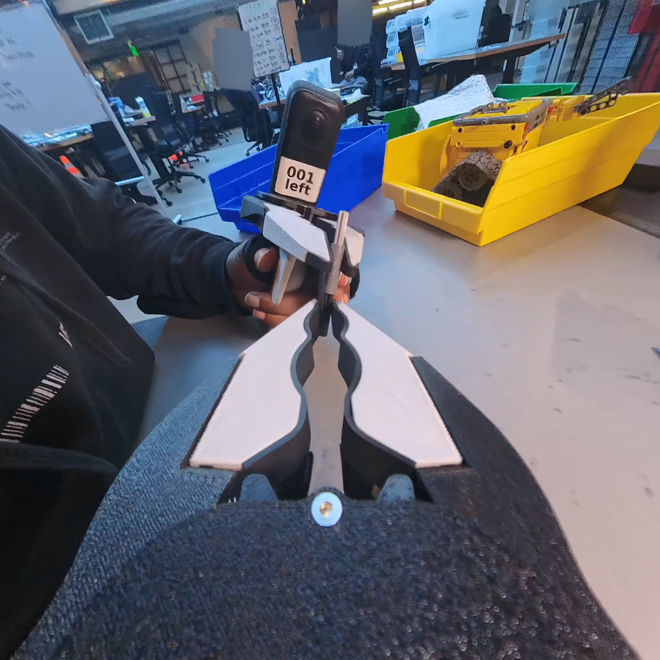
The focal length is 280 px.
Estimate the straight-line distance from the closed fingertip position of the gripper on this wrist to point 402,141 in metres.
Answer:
0.41

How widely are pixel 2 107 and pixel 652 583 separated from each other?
342.9 centimetres

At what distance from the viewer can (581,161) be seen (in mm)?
327

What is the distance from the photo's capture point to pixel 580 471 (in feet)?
0.54

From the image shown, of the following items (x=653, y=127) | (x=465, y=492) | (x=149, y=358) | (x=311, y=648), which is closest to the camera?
(x=311, y=648)

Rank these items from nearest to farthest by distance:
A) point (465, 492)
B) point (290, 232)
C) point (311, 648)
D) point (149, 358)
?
point (311, 648) < point (465, 492) < point (290, 232) < point (149, 358)

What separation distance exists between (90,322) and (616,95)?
59.6 cm

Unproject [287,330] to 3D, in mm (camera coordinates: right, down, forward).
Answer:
(-17, 0, 109)

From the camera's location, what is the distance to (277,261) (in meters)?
0.19

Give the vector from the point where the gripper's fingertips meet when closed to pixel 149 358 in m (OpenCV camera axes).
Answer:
(-0.181, 0.043, 0.125)

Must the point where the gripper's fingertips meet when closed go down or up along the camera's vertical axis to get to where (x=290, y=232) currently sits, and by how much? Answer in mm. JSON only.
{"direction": "up", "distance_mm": 37}

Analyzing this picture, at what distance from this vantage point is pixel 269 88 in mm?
2542

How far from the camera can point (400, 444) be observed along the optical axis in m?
0.07

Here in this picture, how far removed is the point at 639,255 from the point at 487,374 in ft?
0.78

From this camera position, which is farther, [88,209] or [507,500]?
[88,209]

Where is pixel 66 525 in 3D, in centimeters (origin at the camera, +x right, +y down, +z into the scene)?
(-15.1, 11.2, 15.8)

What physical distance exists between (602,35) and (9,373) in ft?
19.95

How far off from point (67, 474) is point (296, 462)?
0.563ft

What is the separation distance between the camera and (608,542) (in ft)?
0.46

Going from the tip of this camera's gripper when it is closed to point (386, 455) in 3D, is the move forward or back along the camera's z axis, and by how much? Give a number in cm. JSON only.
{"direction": "back", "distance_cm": 8.7}

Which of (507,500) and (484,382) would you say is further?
(484,382)

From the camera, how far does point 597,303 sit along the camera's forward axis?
0.26 metres

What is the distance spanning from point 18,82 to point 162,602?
3.23 metres

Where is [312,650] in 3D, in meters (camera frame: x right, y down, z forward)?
(-0.002, 0.043, 0.037)

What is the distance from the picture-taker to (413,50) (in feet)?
8.47

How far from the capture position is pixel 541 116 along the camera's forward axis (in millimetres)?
355
